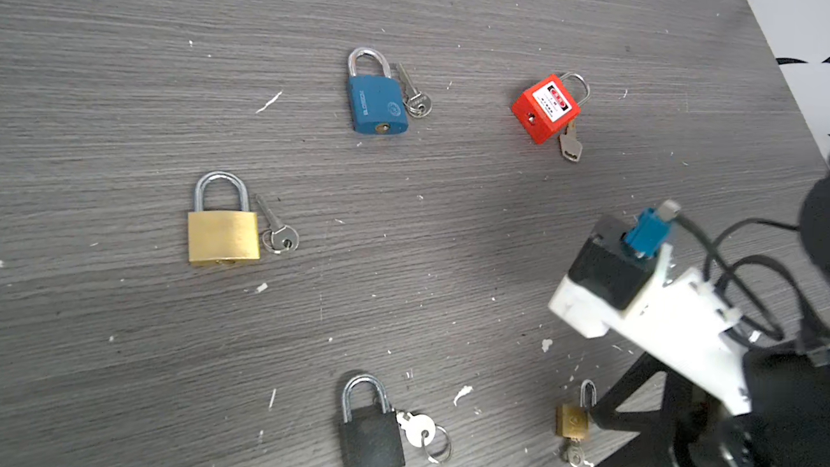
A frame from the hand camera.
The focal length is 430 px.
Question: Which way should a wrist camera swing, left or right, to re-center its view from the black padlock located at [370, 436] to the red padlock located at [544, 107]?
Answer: Right.

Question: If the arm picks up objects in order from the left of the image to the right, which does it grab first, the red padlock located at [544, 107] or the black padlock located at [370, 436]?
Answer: The black padlock.

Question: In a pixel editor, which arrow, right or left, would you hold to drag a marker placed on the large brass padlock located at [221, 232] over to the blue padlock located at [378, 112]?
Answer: Right.

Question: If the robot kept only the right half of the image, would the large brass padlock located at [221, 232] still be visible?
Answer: No.

